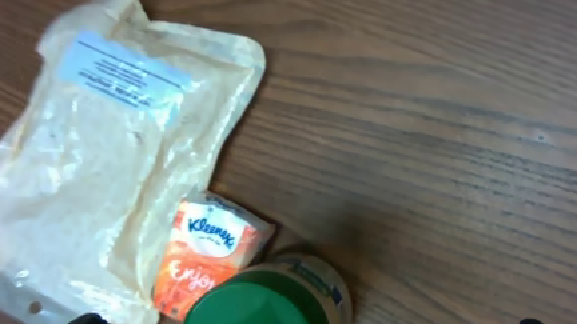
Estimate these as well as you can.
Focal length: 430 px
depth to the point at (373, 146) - 25.3 centimetres.
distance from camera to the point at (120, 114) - 26.3 centimetres.
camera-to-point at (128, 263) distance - 27.8 centimetres.
